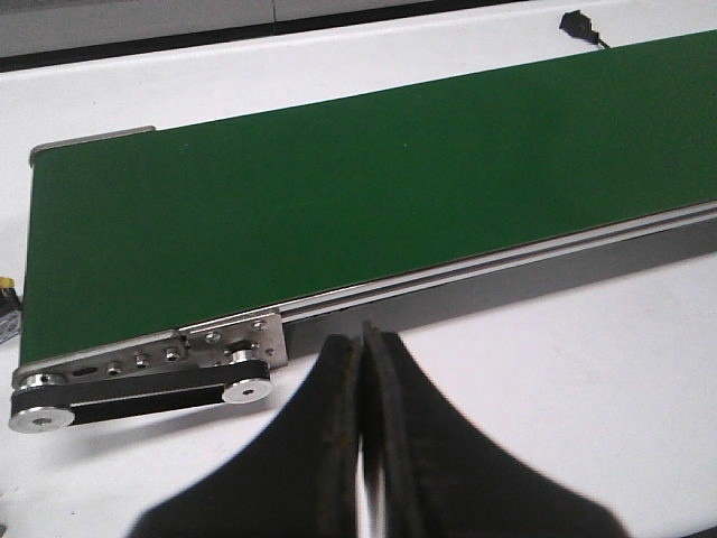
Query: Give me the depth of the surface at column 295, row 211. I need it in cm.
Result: ~33.1 cm
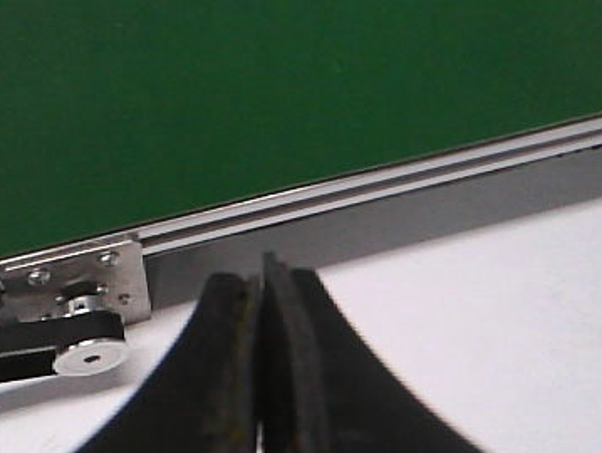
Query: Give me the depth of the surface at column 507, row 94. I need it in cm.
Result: ~33.2 cm
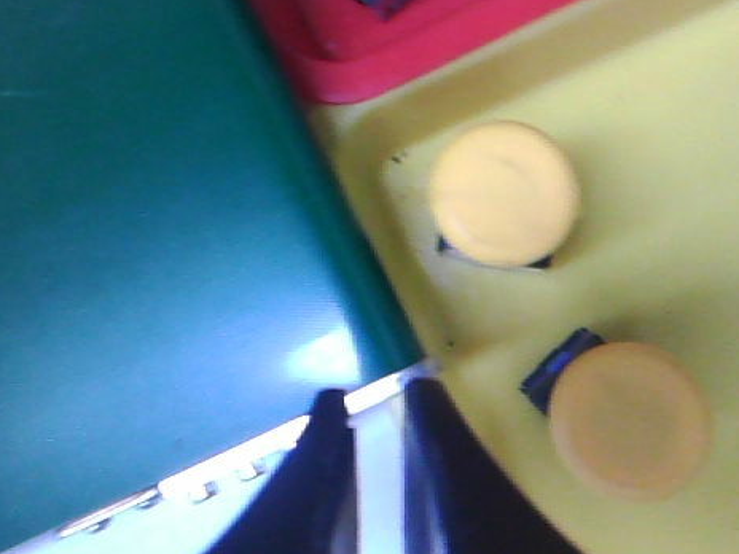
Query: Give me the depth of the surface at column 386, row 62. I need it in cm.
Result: ~25.1 cm
